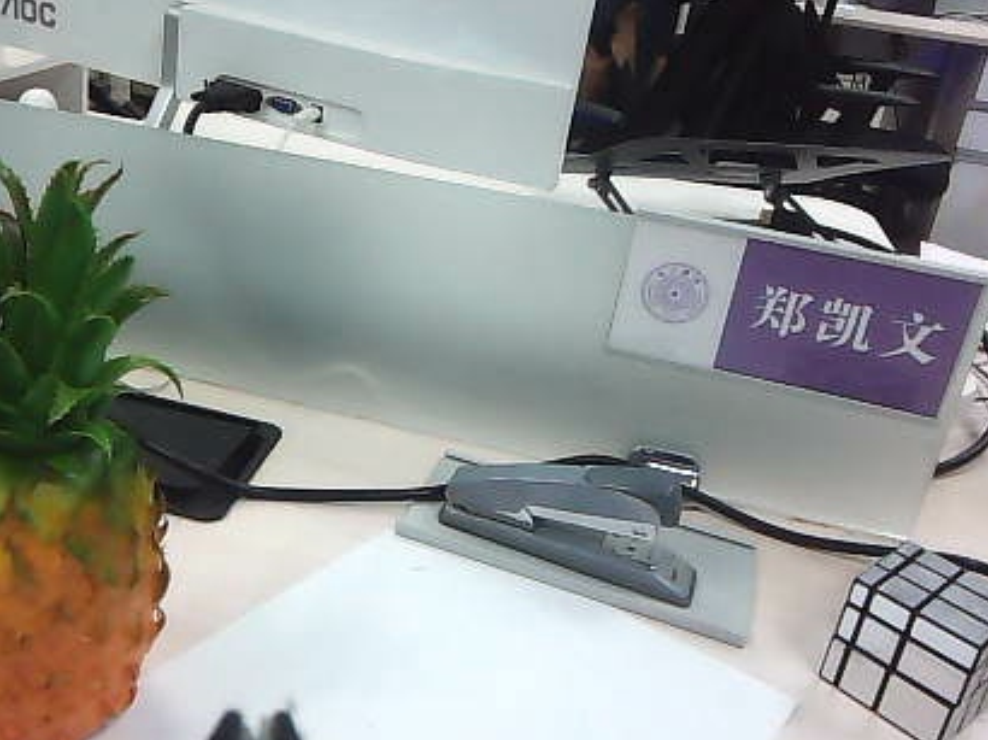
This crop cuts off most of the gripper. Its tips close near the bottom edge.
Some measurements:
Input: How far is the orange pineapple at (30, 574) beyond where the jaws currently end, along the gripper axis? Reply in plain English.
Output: In the pointing direction, the distance still to close between the jaws and the orange pineapple at (30, 574) is 20.9 cm.
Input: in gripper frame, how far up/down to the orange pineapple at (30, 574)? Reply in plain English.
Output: The gripper's vertical error to the orange pineapple at (30, 574), expressed in its own frame, is 19.7 cm down.
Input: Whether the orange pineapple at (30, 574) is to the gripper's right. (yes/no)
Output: no
